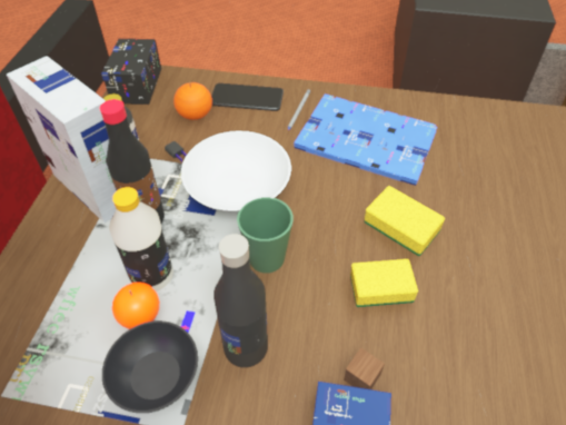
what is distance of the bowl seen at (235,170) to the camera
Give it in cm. 91.8 cm
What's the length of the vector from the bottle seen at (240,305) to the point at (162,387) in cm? 18.4 cm
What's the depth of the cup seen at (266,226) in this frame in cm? 79.5 cm
